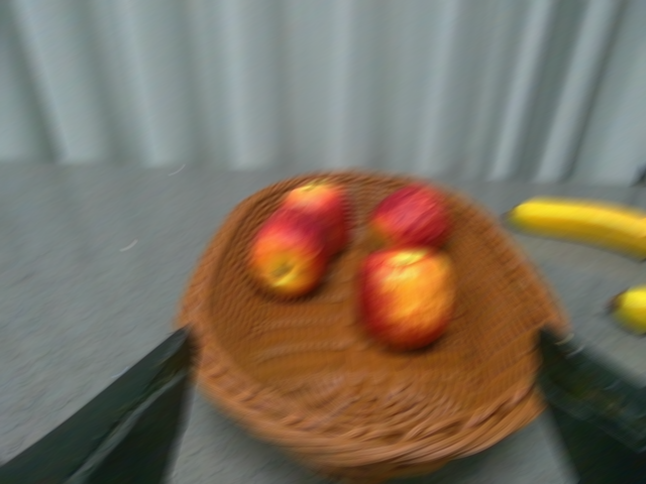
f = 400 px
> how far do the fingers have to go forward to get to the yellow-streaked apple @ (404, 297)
around 13.2 cm
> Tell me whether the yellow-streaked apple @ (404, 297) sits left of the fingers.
nope
